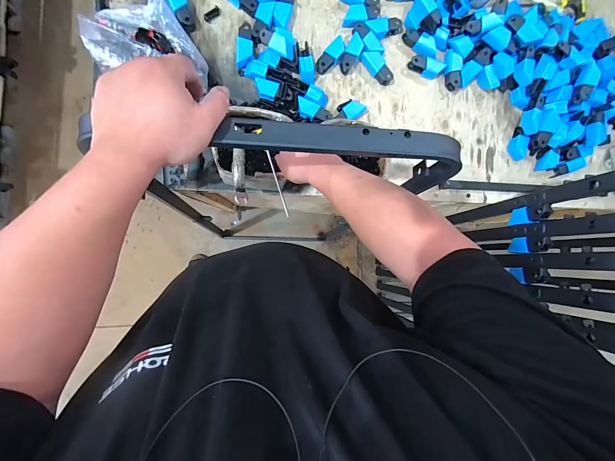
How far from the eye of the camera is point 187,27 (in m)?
0.605

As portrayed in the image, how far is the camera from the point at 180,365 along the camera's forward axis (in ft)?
0.714

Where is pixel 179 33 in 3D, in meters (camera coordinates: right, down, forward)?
(-0.242, -0.373, 0.540)

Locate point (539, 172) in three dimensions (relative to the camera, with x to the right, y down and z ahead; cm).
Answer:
(58.4, -14.6, 71.7)

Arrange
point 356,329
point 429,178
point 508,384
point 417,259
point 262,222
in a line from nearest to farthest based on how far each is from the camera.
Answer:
point 508,384 → point 356,329 → point 417,259 → point 429,178 → point 262,222

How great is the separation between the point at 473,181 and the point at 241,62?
0.586 m

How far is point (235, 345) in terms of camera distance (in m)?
0.229

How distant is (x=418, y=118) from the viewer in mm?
673

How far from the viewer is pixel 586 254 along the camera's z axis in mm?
480

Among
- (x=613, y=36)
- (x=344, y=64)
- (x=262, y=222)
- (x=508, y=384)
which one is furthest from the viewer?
(x=262, y=222)

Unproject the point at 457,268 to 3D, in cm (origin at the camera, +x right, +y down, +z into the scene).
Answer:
(16.4, 4.2, 31.1)

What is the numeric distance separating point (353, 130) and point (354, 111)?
340 millimetres

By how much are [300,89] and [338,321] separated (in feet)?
1.754

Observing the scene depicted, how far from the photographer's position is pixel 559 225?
52.4cm

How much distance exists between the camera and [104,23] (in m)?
0.525

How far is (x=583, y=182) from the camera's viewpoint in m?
0.487

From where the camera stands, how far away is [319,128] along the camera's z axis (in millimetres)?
337

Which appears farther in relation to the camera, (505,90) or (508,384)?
(505,90)

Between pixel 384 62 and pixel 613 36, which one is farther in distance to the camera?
pixel 613 36

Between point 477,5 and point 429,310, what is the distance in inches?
31.71

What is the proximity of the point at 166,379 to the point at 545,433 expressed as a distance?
0.783 ft

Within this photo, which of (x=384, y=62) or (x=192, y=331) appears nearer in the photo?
(x=192, y=331)

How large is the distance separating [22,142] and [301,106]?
1.398 meters
